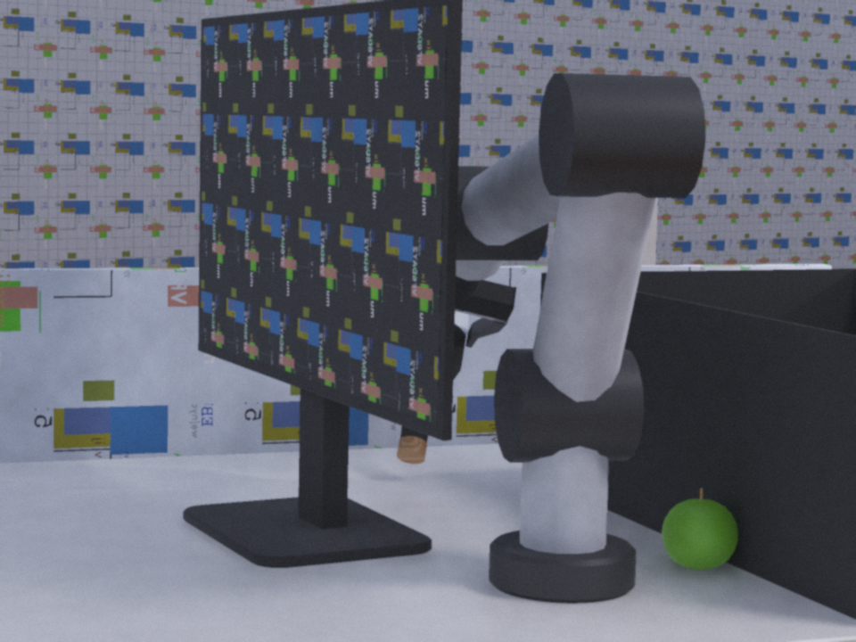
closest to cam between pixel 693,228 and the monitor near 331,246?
the monitor near 331,246
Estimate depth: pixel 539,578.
4.7 feet
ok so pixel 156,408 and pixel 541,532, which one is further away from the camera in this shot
pixel 156,408
